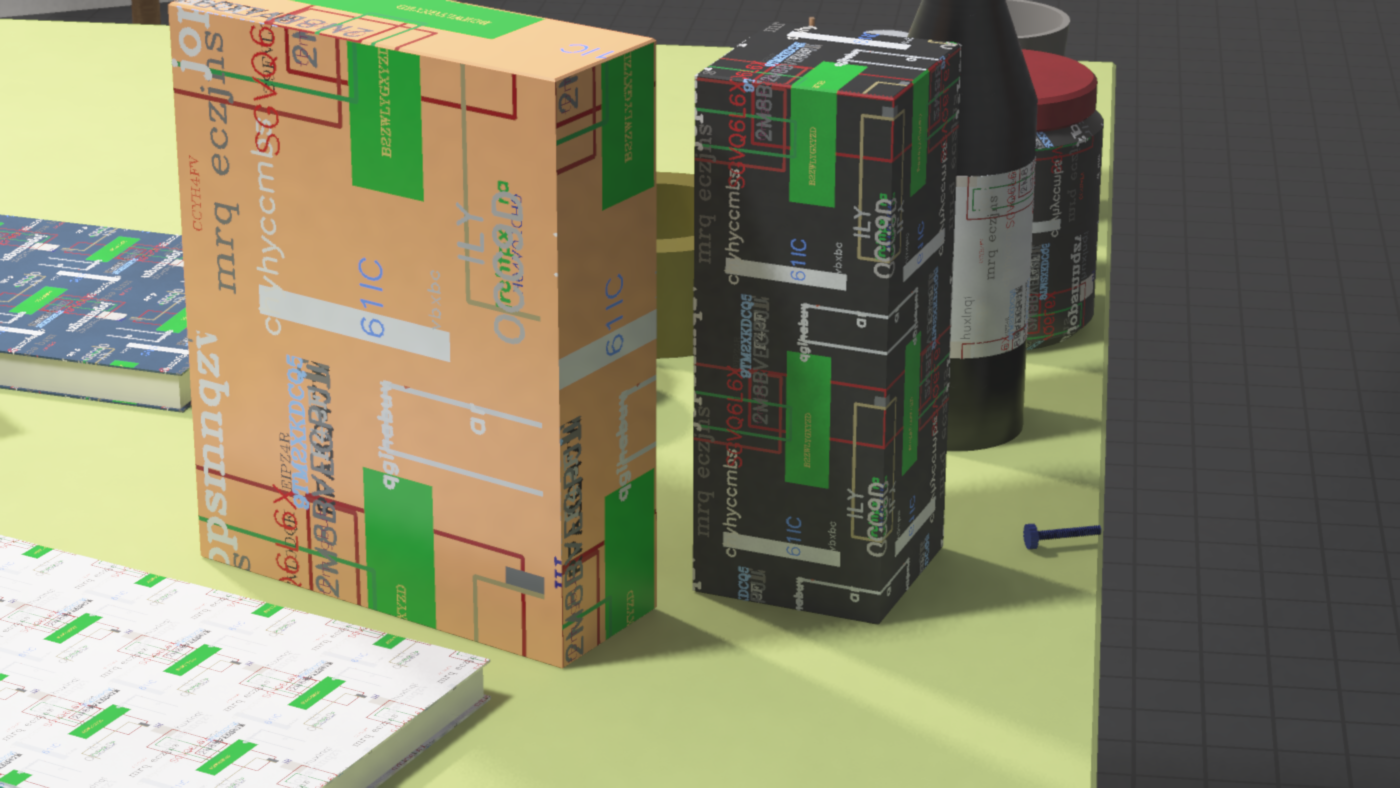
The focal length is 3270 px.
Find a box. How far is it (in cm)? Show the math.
Pixel: (822, 316)
Edges: (808, 611), (829, 28)
Size in the image = sqrt((829 - 808)**2 + (611 - 28)**2) = 583 px
Physical size ~ 20.6 cm
Depth = focal length * physical size / size in the image = 3270 * 20.6 / 583 = 115.5 cm
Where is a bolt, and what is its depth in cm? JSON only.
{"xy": [1053, 534], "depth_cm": 121.3}
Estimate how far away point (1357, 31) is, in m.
4.177
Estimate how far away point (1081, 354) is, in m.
1.399
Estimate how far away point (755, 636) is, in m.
1.146
